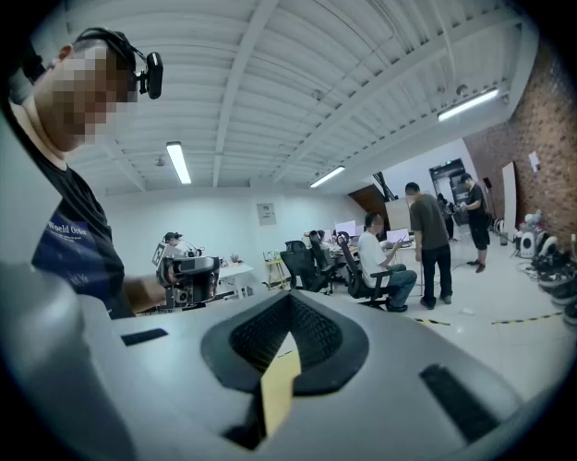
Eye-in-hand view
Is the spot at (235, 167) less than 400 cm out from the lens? yep
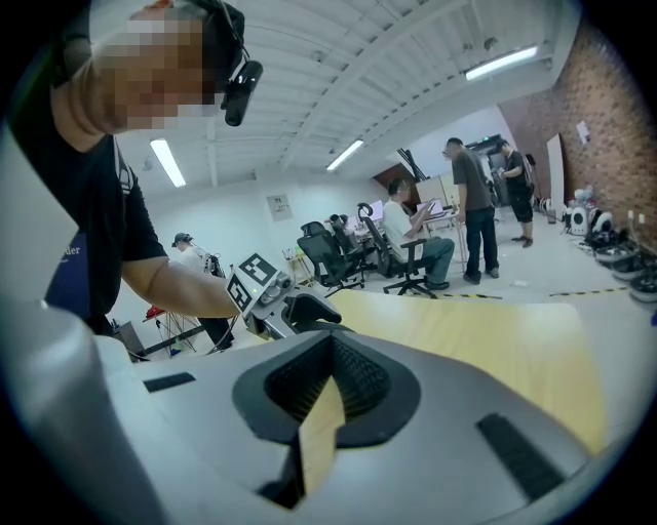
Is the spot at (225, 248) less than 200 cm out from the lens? nope
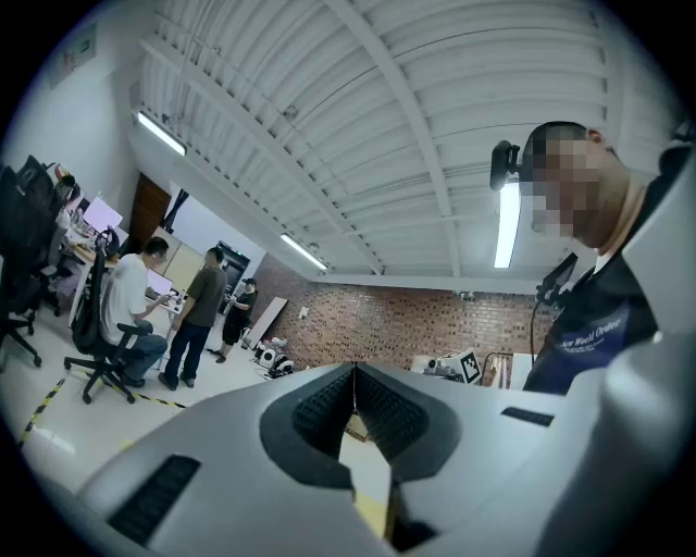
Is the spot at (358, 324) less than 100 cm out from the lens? nope
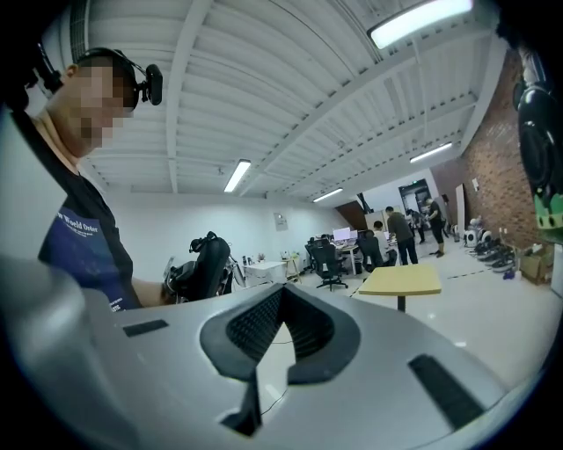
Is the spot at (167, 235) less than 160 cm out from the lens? nope
